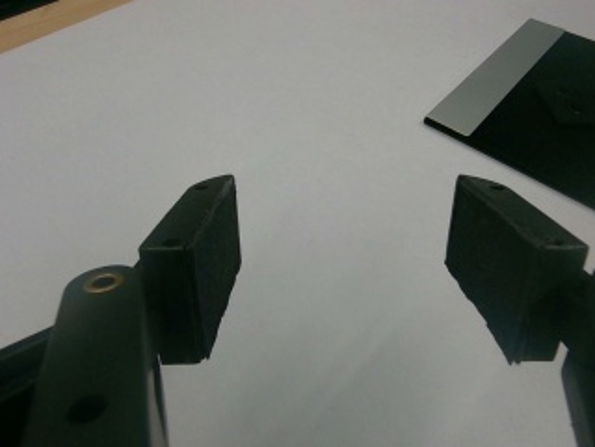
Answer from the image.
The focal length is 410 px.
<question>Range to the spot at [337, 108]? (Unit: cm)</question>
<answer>25.6</answer>
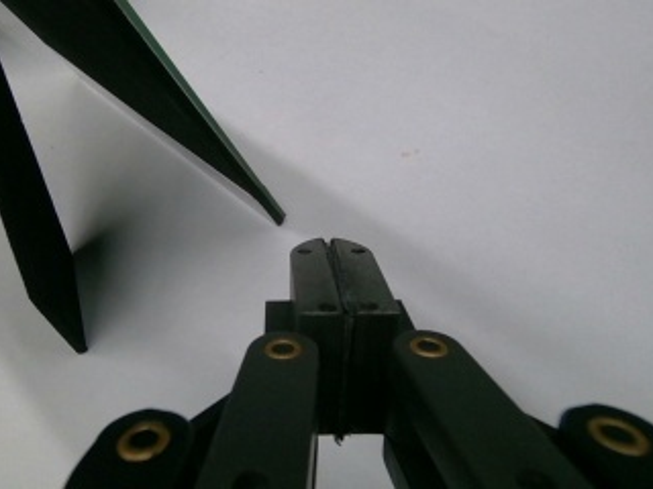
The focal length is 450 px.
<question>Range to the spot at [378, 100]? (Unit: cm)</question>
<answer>21.8</answer>
